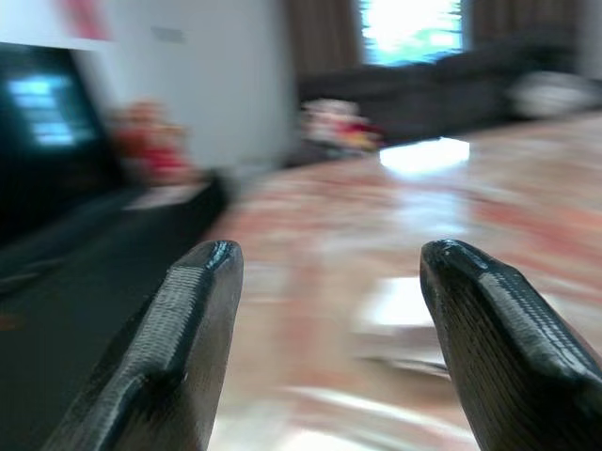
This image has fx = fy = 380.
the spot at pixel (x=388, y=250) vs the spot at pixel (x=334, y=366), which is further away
the spot at pixel (x=388, y=250)

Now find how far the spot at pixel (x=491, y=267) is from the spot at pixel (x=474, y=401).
2.6 cm

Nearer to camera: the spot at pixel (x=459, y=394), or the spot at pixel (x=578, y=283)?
the spot at pixel (x=459, y=394)

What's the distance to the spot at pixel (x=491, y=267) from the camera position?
7.6 cm

